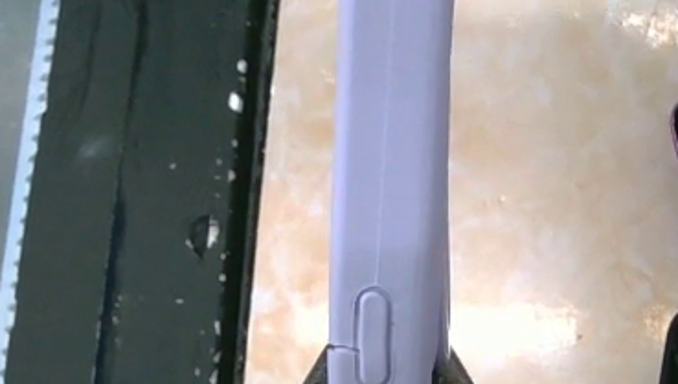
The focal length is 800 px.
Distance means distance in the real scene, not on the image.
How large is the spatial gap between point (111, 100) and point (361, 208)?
1.157 ft

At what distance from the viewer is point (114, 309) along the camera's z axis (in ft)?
1.265

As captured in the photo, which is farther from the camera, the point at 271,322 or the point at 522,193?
the point at 271,322

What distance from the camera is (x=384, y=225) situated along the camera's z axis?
8.5 centimetres

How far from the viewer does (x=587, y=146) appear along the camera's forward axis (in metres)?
0.318

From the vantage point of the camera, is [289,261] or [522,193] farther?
[289,261]

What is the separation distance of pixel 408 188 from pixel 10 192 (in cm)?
38.4

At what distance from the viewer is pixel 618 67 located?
321mm

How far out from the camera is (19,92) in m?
0.441

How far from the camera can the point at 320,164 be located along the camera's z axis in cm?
36.5

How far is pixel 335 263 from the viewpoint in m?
0.087

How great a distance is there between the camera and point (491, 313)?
31.6cm

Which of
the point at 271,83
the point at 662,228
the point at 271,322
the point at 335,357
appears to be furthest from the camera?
the point at 271,83

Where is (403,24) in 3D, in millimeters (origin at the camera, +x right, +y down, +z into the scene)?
(7, -17, 82)

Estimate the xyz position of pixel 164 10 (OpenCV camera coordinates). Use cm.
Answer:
(-8.7, -9.1, 41.8)

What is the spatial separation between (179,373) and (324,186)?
107 mm

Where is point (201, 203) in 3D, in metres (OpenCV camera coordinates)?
(-0.064, 0.006, 0.382)

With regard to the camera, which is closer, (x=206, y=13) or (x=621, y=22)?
(x=621, y=22)

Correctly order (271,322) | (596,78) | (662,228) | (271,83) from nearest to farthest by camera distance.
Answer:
(662,228), (596,78), (271,322), (271,83)

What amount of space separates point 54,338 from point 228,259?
97mm

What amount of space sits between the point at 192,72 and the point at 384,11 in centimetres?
33.2

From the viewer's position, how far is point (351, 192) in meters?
0.085

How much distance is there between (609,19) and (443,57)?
0.271 meters
